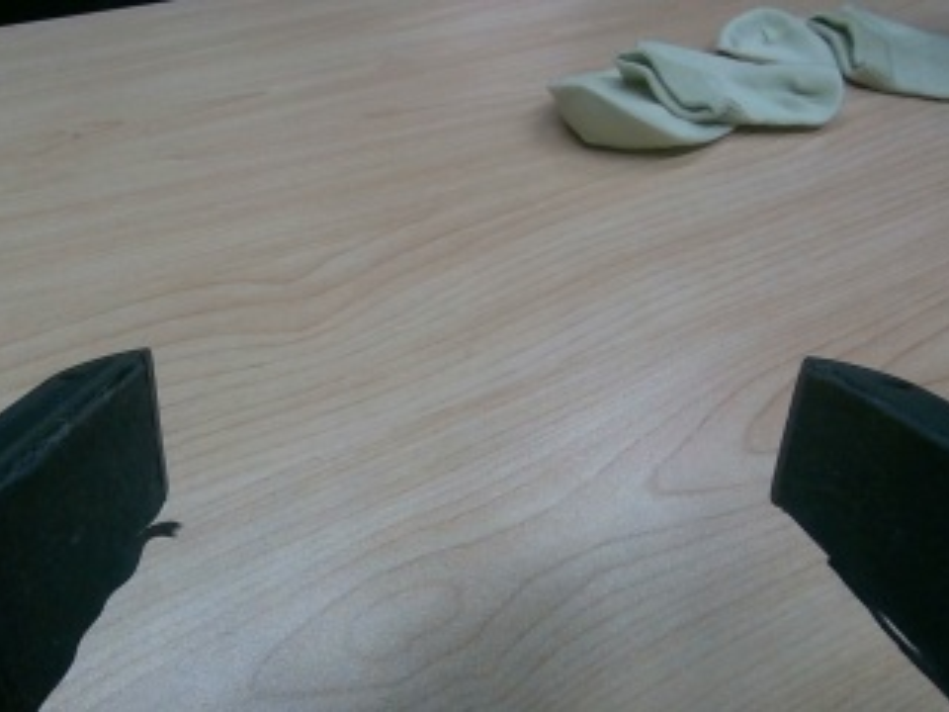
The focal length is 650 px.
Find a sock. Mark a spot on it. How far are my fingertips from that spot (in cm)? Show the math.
Where the fingertips would meet: pixel (464, 399), depth: about 11.4 cm
Sock: pixel (722, 90), depth: about 29.2 cm
Ahead = object depth - fingertip depth = 29.2 - 11.4 = 17.8 cm
Right of the fingertips: about 13.3 cm
Down from the fingertips: about -12.9 cm
Distance = sqrt(ahead^2 + right^2 + down^2) = sqrt(17.8^2 + 13.3^2 + (-12.9)^2) = 25.7 cm
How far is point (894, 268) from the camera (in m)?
0.210
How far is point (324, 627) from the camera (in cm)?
13.1
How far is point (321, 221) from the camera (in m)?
0.243
